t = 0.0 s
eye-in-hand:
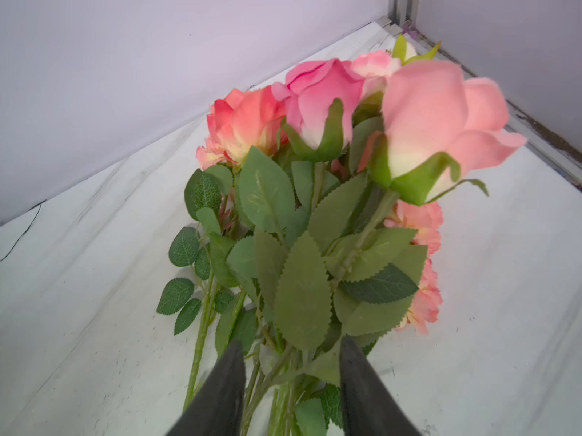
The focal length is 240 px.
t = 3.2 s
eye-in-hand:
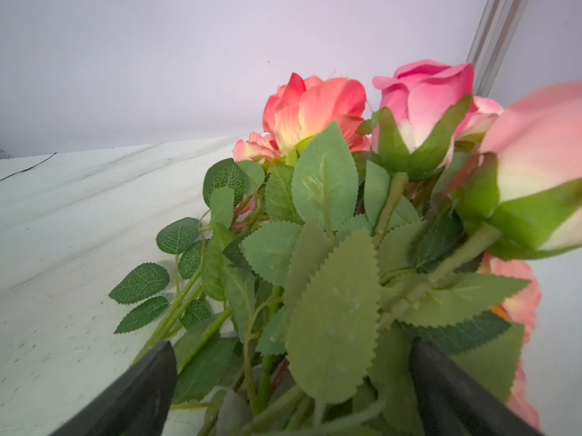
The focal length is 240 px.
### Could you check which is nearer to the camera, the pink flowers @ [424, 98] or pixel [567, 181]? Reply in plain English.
Pixel [567, 181] is closer.

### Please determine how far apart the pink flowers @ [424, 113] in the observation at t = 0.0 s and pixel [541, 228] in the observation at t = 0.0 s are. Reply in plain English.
approx 167mm

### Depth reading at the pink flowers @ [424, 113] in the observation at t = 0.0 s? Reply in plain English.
Estimated at 121mm.

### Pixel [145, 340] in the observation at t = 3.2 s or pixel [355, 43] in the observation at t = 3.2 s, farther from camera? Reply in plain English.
Farther: pixel [355, 43] in the observation at t = 3.2 s

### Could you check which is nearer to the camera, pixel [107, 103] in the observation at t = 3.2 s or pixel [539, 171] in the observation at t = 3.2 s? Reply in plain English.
Should be pixel [539, 171] in the observation at t = 3.2 s.

